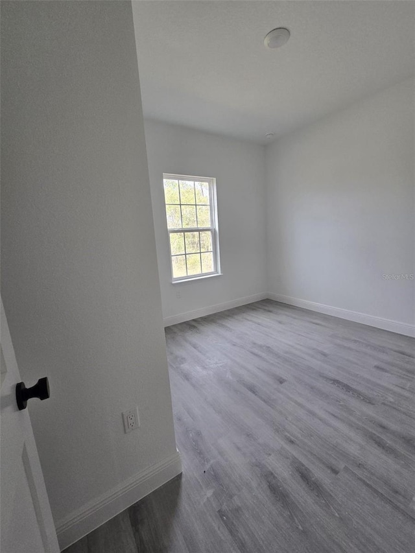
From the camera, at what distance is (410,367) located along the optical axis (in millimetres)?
2158

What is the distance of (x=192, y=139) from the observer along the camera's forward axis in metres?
3.41

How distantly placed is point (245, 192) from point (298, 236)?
3.88ft

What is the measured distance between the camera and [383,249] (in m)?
2.90

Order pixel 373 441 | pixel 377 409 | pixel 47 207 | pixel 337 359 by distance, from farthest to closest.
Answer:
pixel 337 359 > pixel 377 409 > pixel 373 441 > pixel 47 207

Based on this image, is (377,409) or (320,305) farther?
(320,305)

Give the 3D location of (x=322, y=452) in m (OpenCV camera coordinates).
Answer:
(0.68, 1.04, 1.39)

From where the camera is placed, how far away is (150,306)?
1.14m

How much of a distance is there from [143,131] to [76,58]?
0.32m

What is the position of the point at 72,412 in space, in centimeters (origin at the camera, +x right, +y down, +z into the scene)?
(-57, 57, 99)

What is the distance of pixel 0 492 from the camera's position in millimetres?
393

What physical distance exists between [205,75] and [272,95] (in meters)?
0.83

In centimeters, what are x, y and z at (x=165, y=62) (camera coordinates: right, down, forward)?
(-36, -180, 197)

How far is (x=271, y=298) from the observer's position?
4562mm

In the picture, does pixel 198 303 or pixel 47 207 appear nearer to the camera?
pixel 47 207

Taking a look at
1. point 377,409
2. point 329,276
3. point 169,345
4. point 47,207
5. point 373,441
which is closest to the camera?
point 47,207

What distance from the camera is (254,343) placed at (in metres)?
2.79

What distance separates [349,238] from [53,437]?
3.62 meters

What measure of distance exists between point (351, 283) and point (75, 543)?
11.8 ft

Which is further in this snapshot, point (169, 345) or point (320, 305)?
point (320, 305)

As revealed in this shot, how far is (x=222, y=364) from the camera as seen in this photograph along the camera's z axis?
7.86 ft

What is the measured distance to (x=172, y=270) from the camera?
3.50 m

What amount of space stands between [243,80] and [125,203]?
2.14 meters
